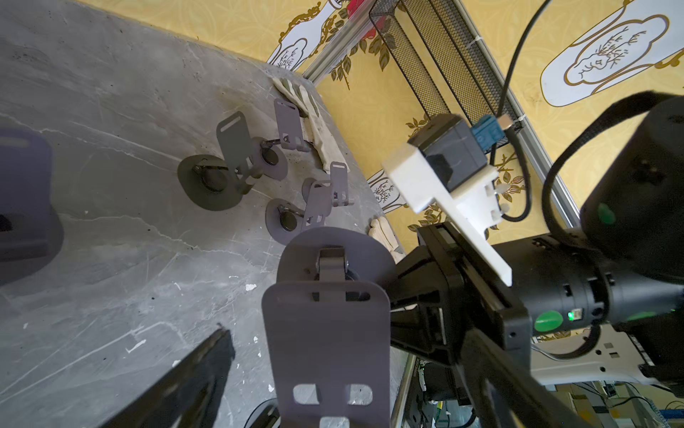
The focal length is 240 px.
How far left/right, up/down and in/out from the fingertips is the dark grey metal phone stand near (326,302)? Measure in cm.
Left 0.8 centimetres / up 0.1 centimetres / forward 1.9 centimetres.
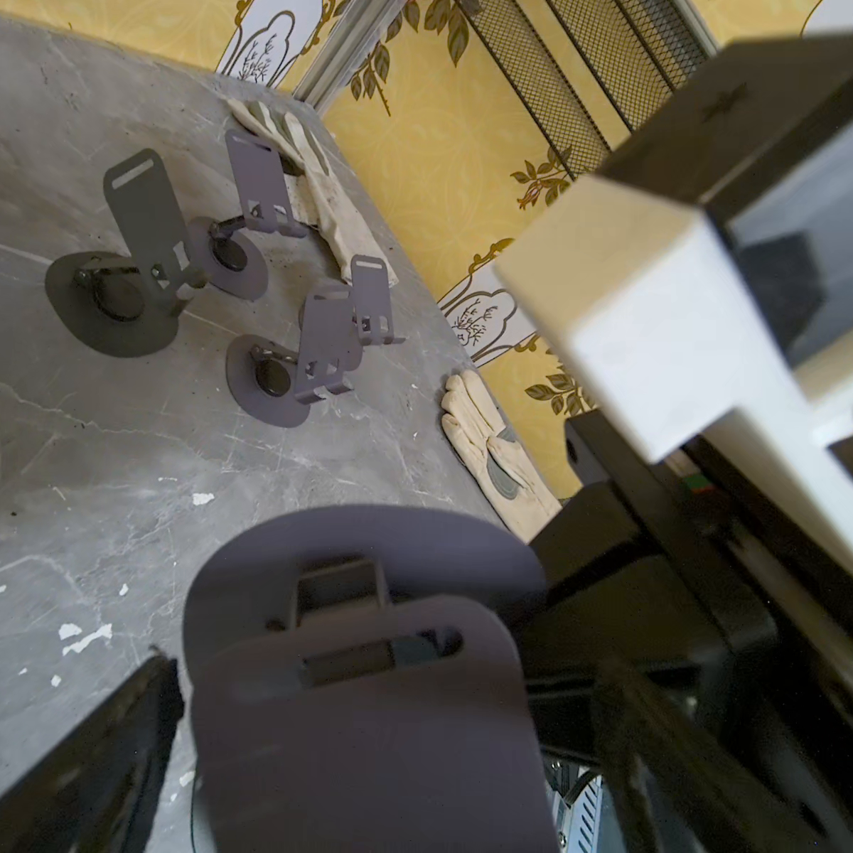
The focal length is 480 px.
How far left/right, up/down and in/out from the fingertips is the dark grey metal phone stand near (226,253)? Measure in cm.
Left 14.0 centimetres / up 1.3 centimetres / forward 39.2 centimetres.
